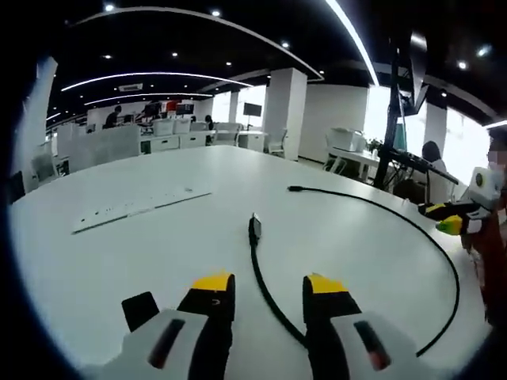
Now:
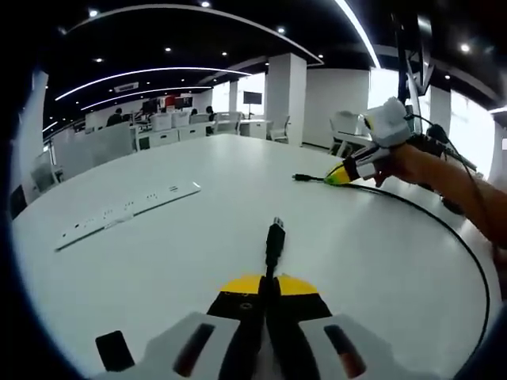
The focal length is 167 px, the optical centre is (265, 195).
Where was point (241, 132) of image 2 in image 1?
[239, 143]
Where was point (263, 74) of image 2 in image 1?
[264, 86]
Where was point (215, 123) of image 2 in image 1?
[215, 133]
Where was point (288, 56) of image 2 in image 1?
[290, 70]
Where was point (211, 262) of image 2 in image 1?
[227, 243]
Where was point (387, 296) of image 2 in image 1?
[360, 274]
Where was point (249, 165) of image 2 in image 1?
[251, 174]
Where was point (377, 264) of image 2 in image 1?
[352, 252]
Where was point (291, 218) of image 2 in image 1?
[286, 217]
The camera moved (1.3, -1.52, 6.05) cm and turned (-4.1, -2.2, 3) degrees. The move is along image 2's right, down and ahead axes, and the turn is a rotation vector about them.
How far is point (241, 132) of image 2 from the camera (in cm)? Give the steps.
In image 1: (239, 143)
Lens distortion: small
Without the rotation = (239, 143) rotated by (4.1, 2.2, -3) degrees = (242, 131)
Disparity in x = 242 - 241 = 1 px, too small to triangulate
Depth ≈ 265.7 cm
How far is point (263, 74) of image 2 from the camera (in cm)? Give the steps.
In image 1: (264, 86)
Lens distortion: too large to triangulate
Depth ≈ 457.7 cm
